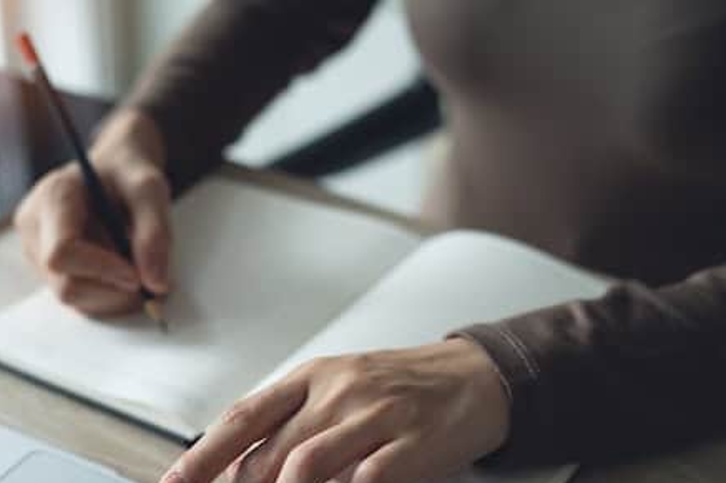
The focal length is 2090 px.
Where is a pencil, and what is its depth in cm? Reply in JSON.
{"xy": [87, 173], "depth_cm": 107.8}
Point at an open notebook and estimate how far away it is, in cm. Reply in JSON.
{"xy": [296, 317], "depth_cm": 103.2}
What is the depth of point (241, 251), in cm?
108.6
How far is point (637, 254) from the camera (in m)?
1.165
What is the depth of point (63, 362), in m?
1.001
